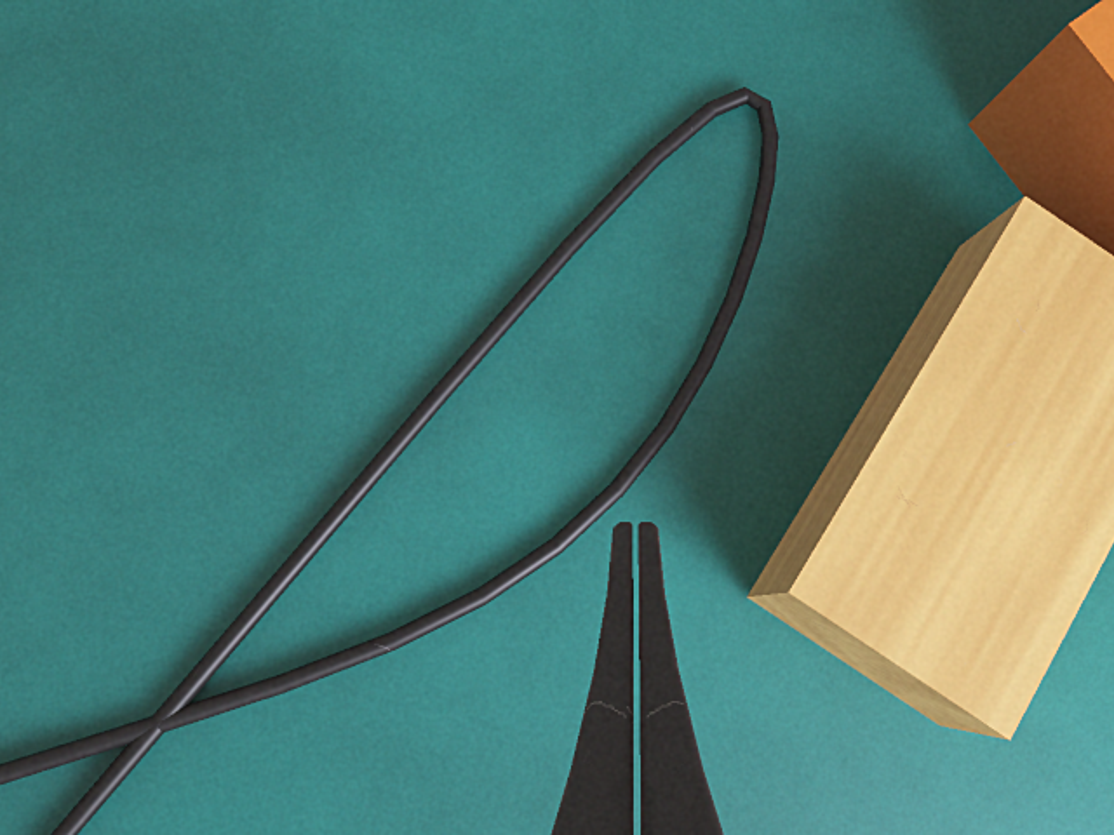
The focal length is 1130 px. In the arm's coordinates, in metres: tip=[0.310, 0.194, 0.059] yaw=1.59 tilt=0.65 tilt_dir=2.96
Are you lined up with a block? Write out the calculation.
Block: at (989, 472)
Spot straight below the gripper: (587, 560)
Error right in the image ≈ 0.065 m
Error up in the image ≈ 0.013 m
Image right, in the arm's axes = (cos(yaw), sin(yaw)) = (cos(1.59), sin(1.59)) = (-0.019, 1.000)
Image up, in the arm's axes = (-sin(yaw), cos(yaw)) = (-1.000, -0.019)
Move = error right × image right + error up × image up = 0.065 × (-0.019, 1.000) + 0.013 × (-1.000, -0.019) = (-0.014, 0.065) m
Target = tip + move = (0.310, 0.194) + (-0.014, 0.065) = (0.296, 0.259) m
Distance to move = √((-0.014)² + 0.065²) = 0.066 m
Lined up (within 0.02 m)? 0.066 ≥ 0.02, so no
